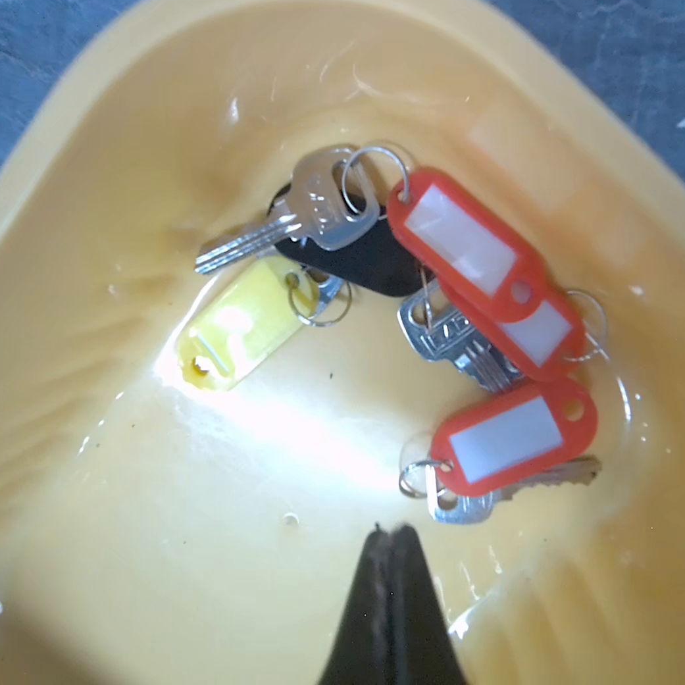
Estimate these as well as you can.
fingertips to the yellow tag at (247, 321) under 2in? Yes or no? no
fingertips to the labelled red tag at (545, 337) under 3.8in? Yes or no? yes
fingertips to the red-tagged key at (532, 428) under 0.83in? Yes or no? no
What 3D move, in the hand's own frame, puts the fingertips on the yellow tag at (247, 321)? left by 1.7in, up by 0.8in, forward by 2.0in
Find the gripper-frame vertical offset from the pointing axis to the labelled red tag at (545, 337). up by 0.9in
